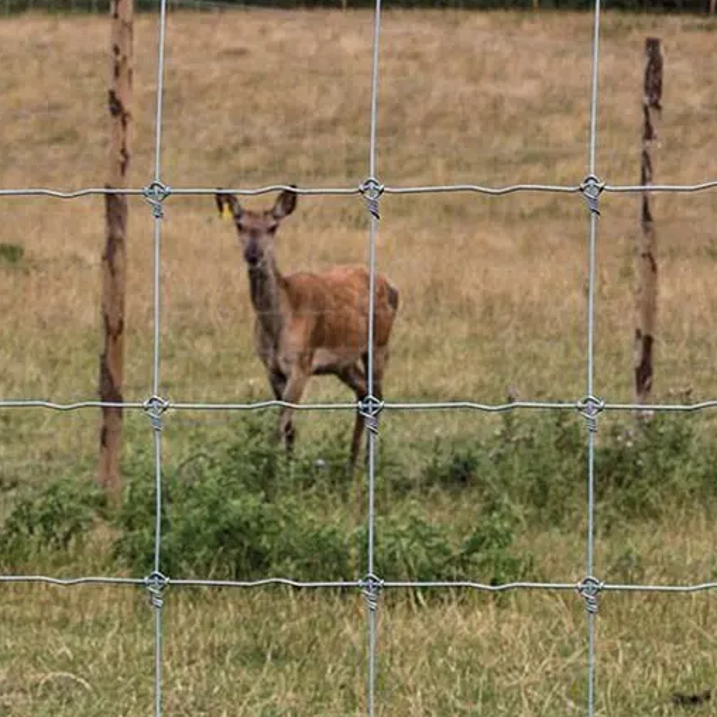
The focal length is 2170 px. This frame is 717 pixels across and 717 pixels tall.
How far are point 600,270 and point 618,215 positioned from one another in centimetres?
483

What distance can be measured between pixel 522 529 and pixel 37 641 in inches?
92.2

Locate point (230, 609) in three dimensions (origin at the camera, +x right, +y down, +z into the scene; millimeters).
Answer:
(-408, 801, 6960)

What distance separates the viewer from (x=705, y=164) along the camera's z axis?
25.3 metres

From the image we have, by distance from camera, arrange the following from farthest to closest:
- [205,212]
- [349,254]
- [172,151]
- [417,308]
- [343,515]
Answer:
1. [172,151]
2. [205,212]
3. [349,254]
4. [417,308]
5. [343,515]

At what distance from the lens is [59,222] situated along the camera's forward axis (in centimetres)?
1997

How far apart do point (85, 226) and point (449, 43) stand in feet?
33.2

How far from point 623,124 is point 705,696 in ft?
71.8

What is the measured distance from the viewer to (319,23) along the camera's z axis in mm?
27242

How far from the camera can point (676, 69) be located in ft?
98.8

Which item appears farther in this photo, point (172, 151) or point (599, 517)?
point (172, 151)

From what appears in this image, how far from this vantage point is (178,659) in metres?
6.47

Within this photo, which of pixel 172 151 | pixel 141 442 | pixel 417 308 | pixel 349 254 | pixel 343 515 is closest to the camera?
pixel 343 515

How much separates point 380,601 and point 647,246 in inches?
173

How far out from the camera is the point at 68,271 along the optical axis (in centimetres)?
1649

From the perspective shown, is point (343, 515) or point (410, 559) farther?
point (343, 515)

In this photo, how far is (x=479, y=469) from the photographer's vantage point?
927 centimetres

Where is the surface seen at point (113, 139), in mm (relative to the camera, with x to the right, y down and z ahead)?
(-1061, -951, 9405)

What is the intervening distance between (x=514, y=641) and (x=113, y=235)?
356 cm

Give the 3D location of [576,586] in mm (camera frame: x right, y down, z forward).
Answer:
(457, 477, 4550)

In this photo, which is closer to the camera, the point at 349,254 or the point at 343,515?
the point at 343,515

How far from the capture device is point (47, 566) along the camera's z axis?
7.58 metres

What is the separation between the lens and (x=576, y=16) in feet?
92.1
